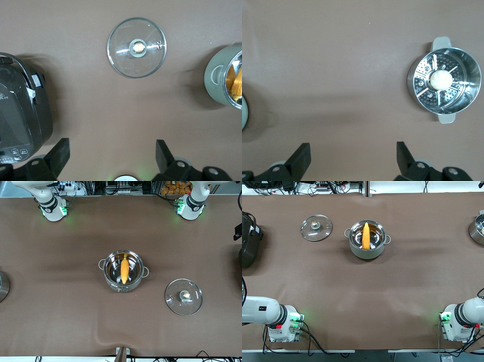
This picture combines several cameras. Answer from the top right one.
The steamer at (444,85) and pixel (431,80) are 5.0 cm apart.
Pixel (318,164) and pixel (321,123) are 18.7 cm apart.
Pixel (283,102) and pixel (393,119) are 46.4 cm apart.
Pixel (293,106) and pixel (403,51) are 50.0 cm apart.
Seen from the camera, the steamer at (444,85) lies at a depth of 54.0 cm.
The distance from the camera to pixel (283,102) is 60.4 cm.
